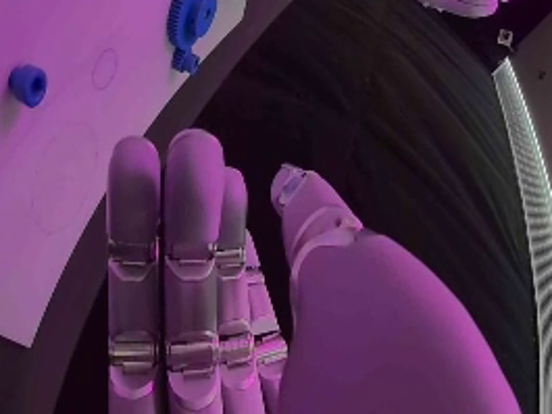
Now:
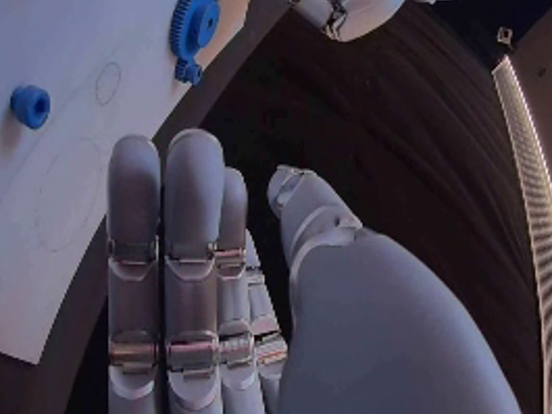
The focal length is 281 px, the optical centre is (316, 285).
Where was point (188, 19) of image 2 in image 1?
[186, 9]
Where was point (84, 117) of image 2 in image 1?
[81, 101]
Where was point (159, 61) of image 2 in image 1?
[156, 49]
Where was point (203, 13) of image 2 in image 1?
[200, 3]
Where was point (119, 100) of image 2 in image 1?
[117, 86]
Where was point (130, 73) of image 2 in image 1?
[127, 60]
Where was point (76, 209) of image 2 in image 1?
[71, 191]
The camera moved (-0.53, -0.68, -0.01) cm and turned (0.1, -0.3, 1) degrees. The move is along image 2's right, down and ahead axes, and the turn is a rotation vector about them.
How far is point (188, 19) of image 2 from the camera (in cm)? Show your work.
Match in image 1: (186, 9)
Lens distortion: too large to triangulate
Estimated depth: about 17.3 cm
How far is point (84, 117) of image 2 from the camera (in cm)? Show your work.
Match in image 1: (81, 101)
Lens distortion: too large to triangulate
Estimated depth: about 12.5 cm
